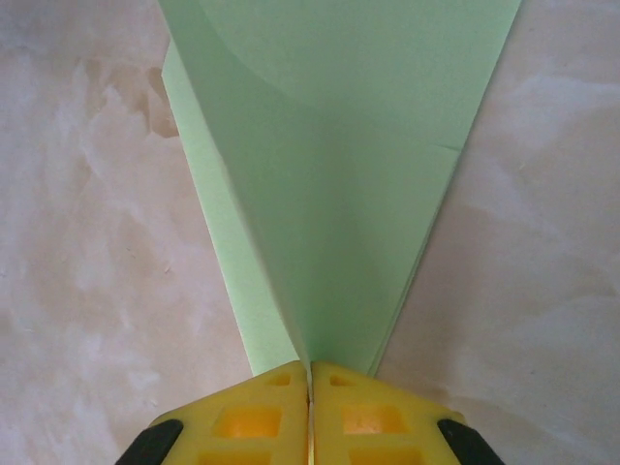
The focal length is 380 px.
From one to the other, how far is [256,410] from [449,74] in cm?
7.8

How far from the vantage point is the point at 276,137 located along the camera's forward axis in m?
0.101

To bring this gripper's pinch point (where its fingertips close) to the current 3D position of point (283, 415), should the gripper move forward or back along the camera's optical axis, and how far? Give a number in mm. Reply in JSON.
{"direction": "back", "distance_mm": 27}

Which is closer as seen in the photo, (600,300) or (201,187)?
(600,300)

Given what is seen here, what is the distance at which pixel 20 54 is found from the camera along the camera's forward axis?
0.540 feet

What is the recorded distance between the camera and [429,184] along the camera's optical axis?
0.270 feet

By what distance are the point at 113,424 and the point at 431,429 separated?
12.1cm

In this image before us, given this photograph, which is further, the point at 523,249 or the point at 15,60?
the point at 15,60

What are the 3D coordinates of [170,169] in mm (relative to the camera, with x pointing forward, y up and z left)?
(121, 21, 45)

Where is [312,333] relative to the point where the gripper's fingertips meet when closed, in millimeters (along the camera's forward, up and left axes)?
(2, 11, 0)

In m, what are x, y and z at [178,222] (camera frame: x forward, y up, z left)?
(0.119, 0.004, 0.041)

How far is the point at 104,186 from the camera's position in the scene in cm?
13.7

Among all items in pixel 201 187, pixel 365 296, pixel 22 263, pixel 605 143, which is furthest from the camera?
pixel 22 263

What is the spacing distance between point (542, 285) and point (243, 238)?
0.072 metres

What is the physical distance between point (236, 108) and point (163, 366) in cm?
8.4

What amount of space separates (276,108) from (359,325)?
0.060 m

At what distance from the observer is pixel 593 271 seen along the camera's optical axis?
69mm

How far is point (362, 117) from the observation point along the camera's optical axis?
0.290 ft

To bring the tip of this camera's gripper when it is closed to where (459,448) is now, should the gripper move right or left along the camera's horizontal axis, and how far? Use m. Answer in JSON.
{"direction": "right", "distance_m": 0.022}

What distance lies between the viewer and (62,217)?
0.149 m

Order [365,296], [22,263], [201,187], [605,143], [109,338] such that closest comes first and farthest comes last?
[605,143]
[365,296]
[201,187]
[109,338]
[22,263]

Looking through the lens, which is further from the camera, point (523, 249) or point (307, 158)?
point (307, 158)

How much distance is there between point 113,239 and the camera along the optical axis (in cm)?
13.4

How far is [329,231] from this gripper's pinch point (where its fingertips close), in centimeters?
3.7

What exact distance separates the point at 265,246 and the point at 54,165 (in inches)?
4.27

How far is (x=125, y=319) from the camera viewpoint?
0.131 meters

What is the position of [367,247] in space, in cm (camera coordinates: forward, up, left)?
(8.9, -0.3, -1.3)
